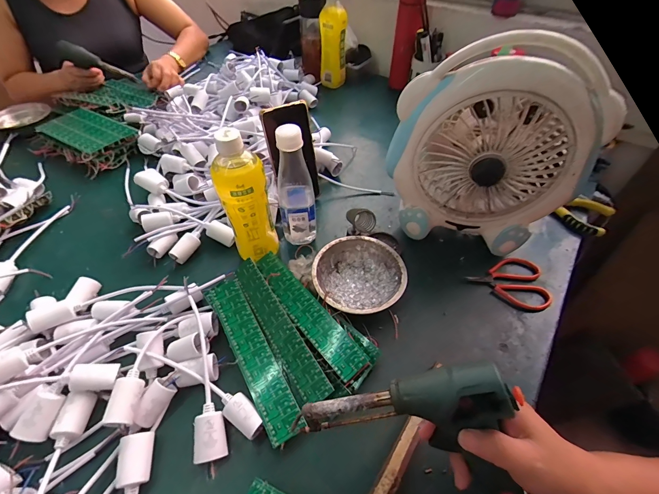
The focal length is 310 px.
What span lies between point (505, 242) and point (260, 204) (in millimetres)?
367

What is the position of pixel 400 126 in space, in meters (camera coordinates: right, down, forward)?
(0.097, -0.165, 0.431)

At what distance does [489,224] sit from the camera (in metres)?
0.472

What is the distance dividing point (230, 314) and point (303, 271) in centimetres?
12.1

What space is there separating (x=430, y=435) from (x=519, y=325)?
0.235 metres

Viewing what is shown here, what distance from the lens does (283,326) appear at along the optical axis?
38.1 cm

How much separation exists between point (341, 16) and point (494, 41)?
565mm

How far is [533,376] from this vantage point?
38.5cm

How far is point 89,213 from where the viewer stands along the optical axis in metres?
0.571

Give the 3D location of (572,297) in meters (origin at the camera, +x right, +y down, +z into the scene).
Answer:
(0.798, 0.167, 1.029)

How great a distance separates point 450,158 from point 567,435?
1.063m

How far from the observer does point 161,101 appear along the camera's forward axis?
0.799 metres

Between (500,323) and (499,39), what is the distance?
33.7 centimetres

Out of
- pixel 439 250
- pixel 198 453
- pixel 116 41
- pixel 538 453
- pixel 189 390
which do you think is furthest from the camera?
pixel 116 41

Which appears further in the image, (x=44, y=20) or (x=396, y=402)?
(x=44, y=20)

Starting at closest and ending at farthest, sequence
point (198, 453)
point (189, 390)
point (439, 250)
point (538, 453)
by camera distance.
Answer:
point (538, 453), point (198, 453), point (189, 390), point (439, 250)

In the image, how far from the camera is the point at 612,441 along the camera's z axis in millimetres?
928

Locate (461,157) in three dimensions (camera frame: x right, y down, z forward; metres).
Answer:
(0.173, -0.118, 0.411)

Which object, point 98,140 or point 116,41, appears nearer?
point 98,140

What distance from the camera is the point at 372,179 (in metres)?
0.621

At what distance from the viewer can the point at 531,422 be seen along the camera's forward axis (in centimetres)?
25.3

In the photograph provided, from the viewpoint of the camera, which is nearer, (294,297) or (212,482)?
(212,482)

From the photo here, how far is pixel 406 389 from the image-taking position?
0.258m
